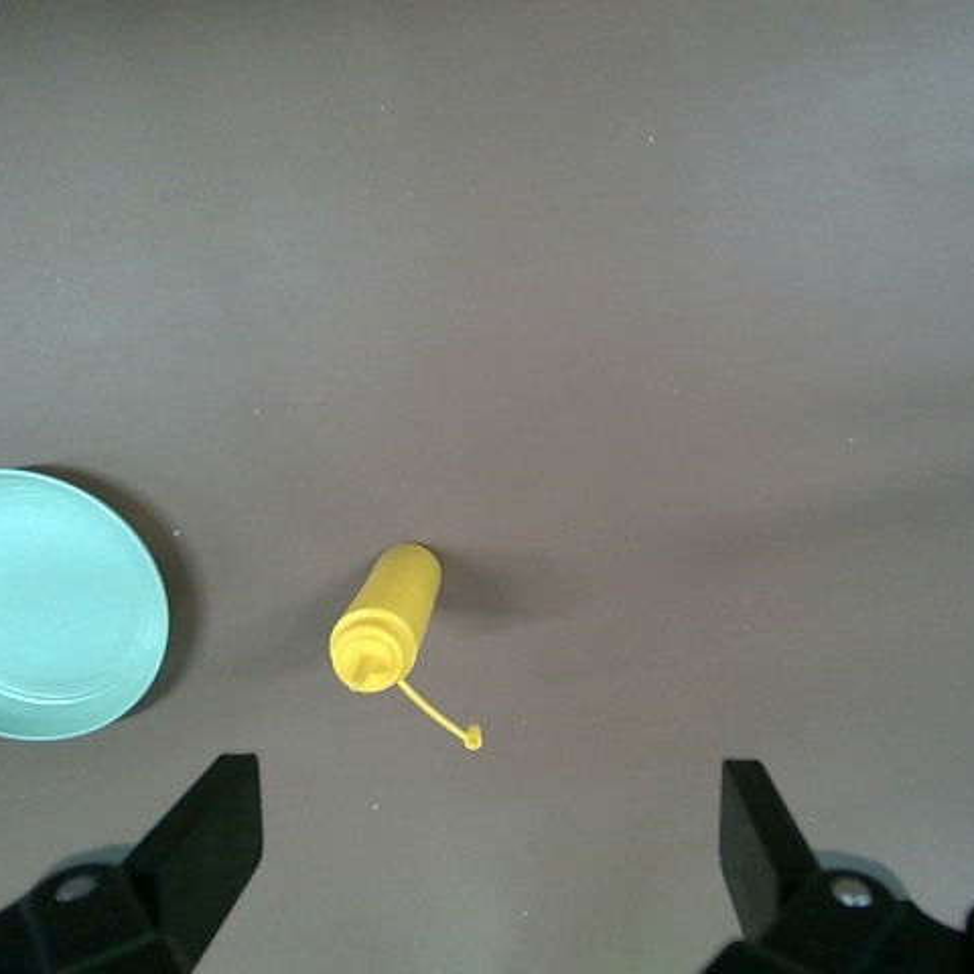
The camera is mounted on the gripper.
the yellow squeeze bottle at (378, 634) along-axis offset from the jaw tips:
25cm
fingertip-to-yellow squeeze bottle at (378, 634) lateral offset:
8cm left
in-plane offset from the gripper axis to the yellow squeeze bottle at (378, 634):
8cm left; 5cm down
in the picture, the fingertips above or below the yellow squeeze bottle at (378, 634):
below
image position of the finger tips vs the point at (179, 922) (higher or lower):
higher
